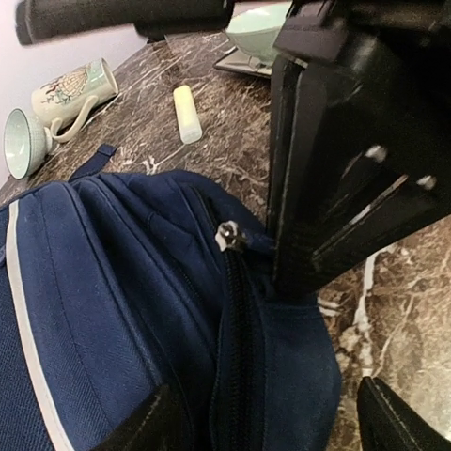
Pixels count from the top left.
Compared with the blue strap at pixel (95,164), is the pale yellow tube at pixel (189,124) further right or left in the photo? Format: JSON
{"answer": "right"}
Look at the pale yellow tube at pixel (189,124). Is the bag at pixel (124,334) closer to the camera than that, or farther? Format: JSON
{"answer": "closer"}
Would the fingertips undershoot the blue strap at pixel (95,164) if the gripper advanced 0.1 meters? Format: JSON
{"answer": true}
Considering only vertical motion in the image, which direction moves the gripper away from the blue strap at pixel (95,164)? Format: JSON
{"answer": "down"}
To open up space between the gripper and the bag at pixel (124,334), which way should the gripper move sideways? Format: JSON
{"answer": "right"}
